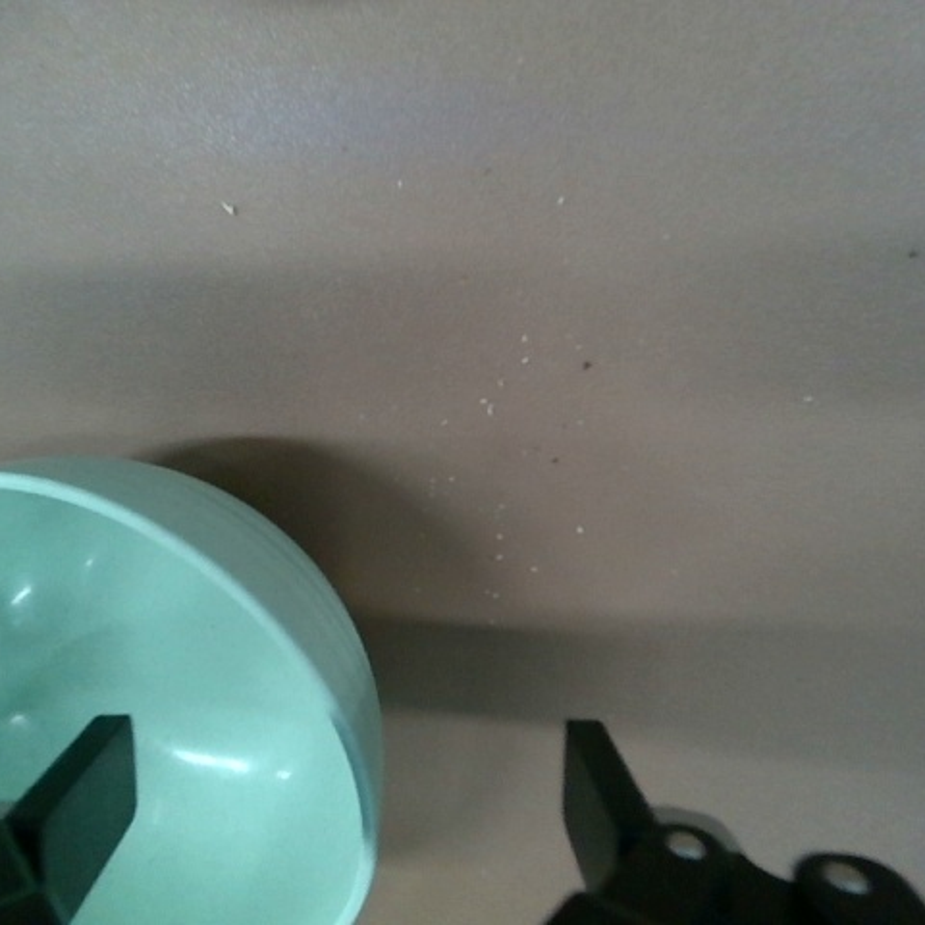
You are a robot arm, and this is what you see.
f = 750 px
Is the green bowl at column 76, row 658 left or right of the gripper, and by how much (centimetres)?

left 8.4 cm

